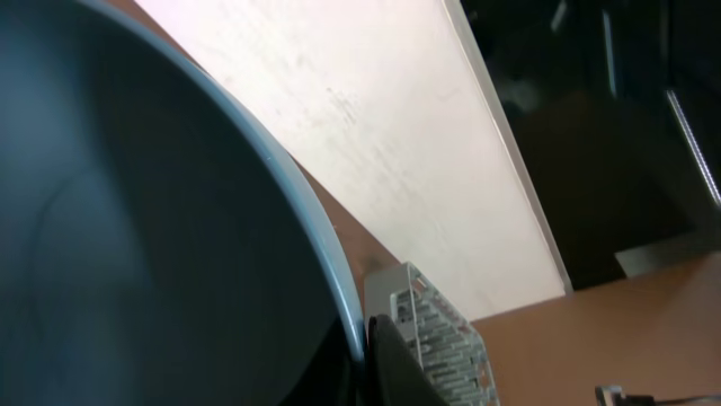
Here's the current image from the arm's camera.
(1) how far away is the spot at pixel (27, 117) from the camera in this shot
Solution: 10.6 centimetres.
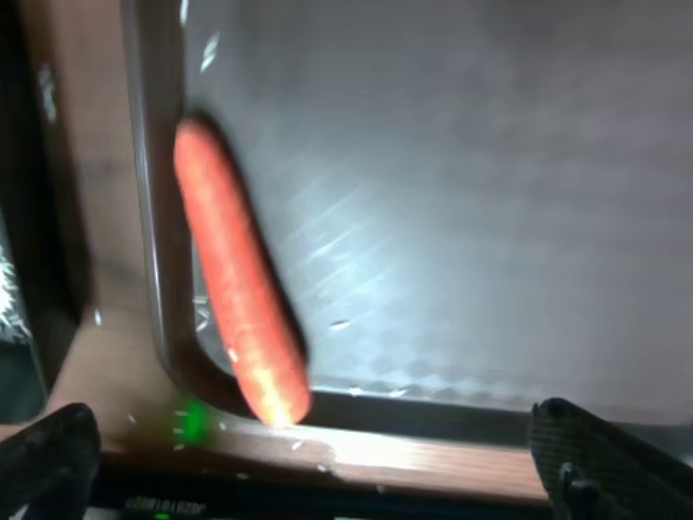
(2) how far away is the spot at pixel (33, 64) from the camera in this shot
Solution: 15.8 centimetres.
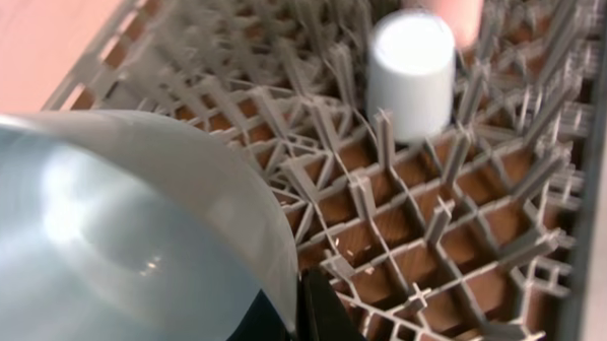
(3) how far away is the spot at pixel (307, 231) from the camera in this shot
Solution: 29.7 centimetres.
